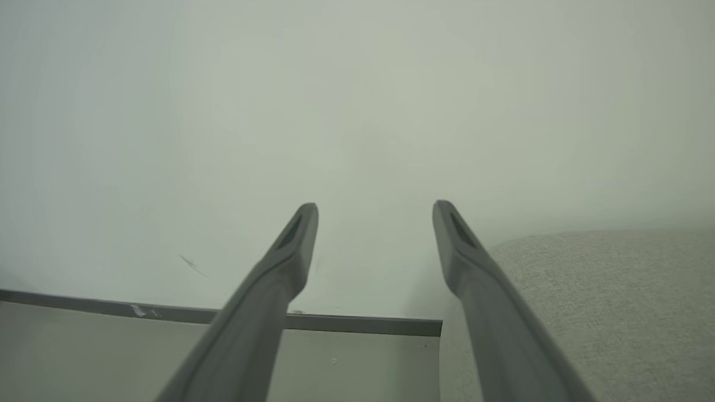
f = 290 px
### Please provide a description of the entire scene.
Two grey gripper fingers extend into view from the bottom edge, with nothing held between them. Behind them is a pale wall with a few marks and a dark strip along its base, above a plain greyish floor. A rounded, light grey object with a fabric-like surface occupies the lower right.

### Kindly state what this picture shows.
The picture shows an open two-fingered gripper facing a pale wall with a dark strip at its base, beside a rounded, fabric-like grey object.

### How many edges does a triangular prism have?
A triangular prism has nine edges.

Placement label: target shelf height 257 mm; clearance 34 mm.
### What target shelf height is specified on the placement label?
257 mm

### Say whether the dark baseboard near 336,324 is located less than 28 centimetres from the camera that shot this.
nope

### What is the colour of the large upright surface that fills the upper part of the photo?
It is a pale, slightly greenish white.

